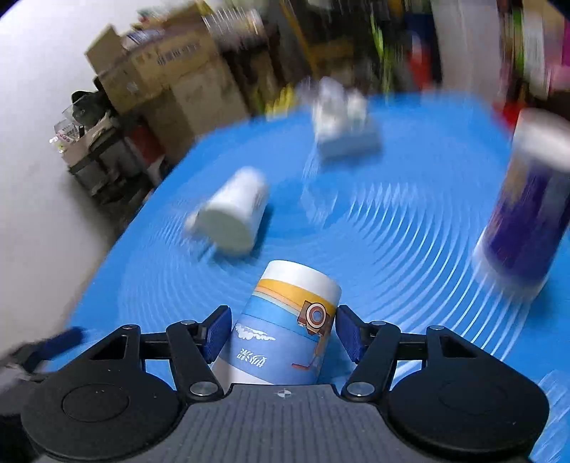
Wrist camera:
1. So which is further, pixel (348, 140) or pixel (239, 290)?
Pixel (348, 140).
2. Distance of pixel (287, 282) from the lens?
12.9 cm.
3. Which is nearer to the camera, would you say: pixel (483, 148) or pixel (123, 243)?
Pixel (483, 148).
